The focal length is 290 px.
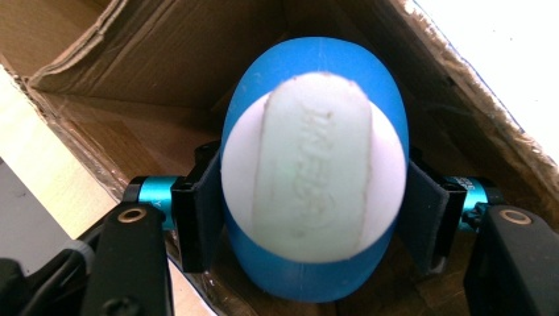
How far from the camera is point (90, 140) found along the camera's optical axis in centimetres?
8.7

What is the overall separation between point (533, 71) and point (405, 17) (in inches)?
8.70

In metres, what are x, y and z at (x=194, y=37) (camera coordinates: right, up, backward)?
(-0.037, 0.053, -0.125)

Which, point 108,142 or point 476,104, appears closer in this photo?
point 476,104

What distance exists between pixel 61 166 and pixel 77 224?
0.061 metres

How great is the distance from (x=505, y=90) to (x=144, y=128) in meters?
0.257

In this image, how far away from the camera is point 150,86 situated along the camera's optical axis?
0.425 feet

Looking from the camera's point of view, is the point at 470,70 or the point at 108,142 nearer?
the point at 470,70

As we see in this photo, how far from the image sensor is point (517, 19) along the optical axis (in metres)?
0.215

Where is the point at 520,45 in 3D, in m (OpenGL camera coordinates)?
(0.183, 0.086, -0.216)

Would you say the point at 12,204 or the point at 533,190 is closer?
the point at 533,190

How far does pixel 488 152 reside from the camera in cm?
8.7

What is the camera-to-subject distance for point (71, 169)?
0.286 m

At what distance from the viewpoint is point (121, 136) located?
0.335 feet

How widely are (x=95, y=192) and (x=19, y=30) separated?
0.729ft

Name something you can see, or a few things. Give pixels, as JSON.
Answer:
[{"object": "bottle", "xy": [314, 62]}]

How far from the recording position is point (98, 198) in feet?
0.938

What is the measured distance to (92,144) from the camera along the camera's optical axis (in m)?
0.086
